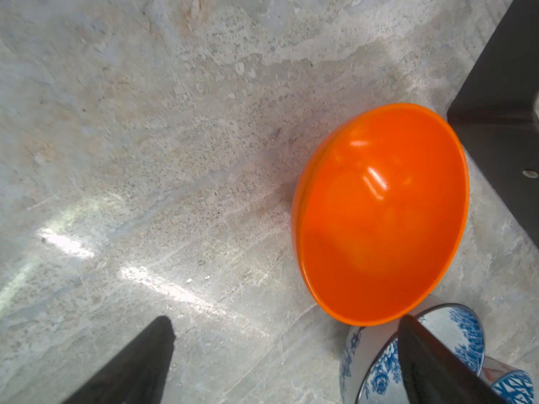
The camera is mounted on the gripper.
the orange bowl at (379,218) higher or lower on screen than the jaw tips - higher
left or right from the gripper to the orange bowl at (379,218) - right
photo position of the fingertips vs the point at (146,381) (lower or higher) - higher
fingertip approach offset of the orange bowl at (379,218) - 0.083 m
